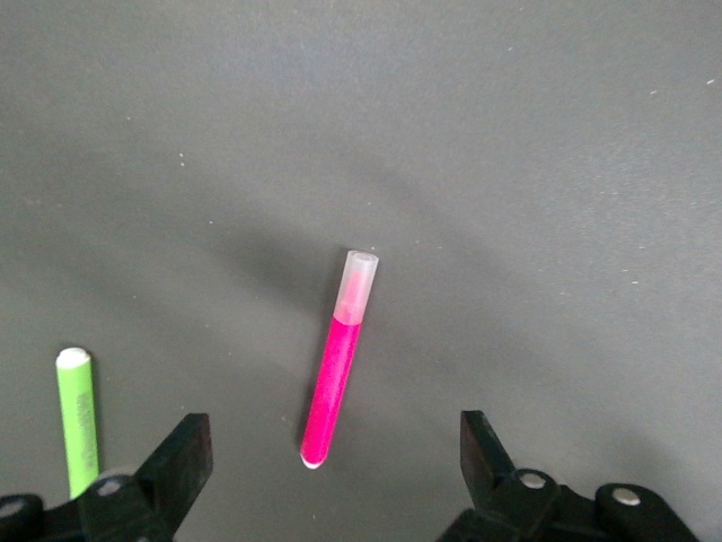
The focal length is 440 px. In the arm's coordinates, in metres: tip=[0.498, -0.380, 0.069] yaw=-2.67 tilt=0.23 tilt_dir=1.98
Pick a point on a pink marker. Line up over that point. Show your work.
Pink marker: at (336, 361)
Where the gripper would land: (345, 358)
Offset right in the picture ≈ -0.004 m
Offset up in the picture ≈ -0.001 m
Picture right, in the arm's axes = (cos(yaw), sin(yaw)) = (cos(-2.67), sin(-2.67)) = (-0.891, -0.454)
Picture up, in the arm's axes = (-sin(yaw), cos(yaw)) = (0.454, -0.891)
Move = offset right × picture right + offset up × picture up = -0.004 × (-0.891, -0.454) + (-0.001) × (0.454, -0.891) = (0.003, 0.003) m
Target = tip + move = (0.498, -0.380) + (0.003, 0.003) = (0.501, -0.377) m
Length of the move = √(0.003² + 0.003²) = 0.004 m
Lined up before the move (within 0.02 m)? 0.004 < 0.02, so yes
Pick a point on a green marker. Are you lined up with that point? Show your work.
Green marker: at (78, 419)
Where the gripper would land: (345, 358)
Offset right in the picture ≈ -0.149 m
Offset up in the picture ≈ -0.036 m
Picture right, in the arm's axes = (cos(yaw), sin(yaw)) = (cos(-2.67), sin(-2.67)) = (-0.891, -0.454)
Picture up, in the arm's axes = (-sin(yaw), cos(yaw)) = (0.454, -0.891)
Move = offset right × picture right + offset up × picture up = -0.149 × (-0.891, -0.454) + (-0.036) × (0.454, -0.891) = (0.116, 0.100) m
Target = tip + move = (0.498, -0.380) + (0.116, 0.100) = (0.614, -0.280) m
Length of the move = √(0.116² + 0.100²) = 0.153 m
Lined up (within 0.02 m)? 0.153 ≥ 0.02, so no
